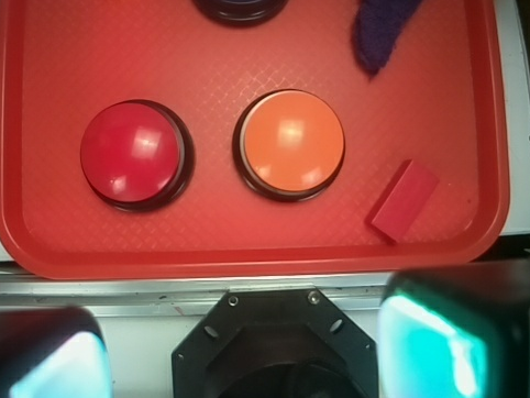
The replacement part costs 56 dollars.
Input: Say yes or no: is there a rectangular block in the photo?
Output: Yes, there is.
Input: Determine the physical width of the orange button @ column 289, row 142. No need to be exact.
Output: 77 mm
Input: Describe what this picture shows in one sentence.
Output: A red tray seen from above holds round push buttons, including a red one and an orange one, along with a small red block and a dark purple fuzzy item, with the gripper at the bottom of the view.
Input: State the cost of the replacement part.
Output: 56 dollars
